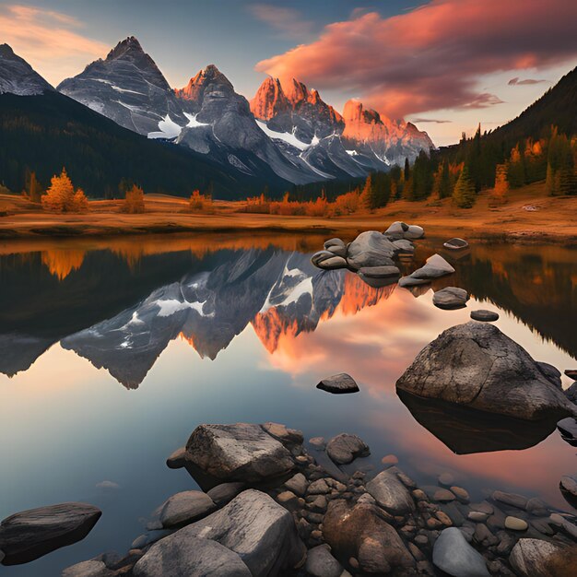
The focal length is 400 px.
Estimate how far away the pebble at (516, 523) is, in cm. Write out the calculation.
Edges: (504, 521), (528, 526)
True span ~ 32.2 cm
Apparent span = sqrt((528 - 504)**2 + (526 - 521)**2) = 25 px
Depth = focal length * true span / apparent span = 400 * 32.2 / 25 = 515.2 cm
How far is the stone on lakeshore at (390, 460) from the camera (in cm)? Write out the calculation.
Edges: (381, 459), (398, 461)
True span ~ 29.5 cm
Apparent span = sqrt((398 - 381)**2 + (461 - 459)**2) = 17 px
Depth = focal length * true span / apparent span = 400 * 29.5 / 17 = 694.1 cm
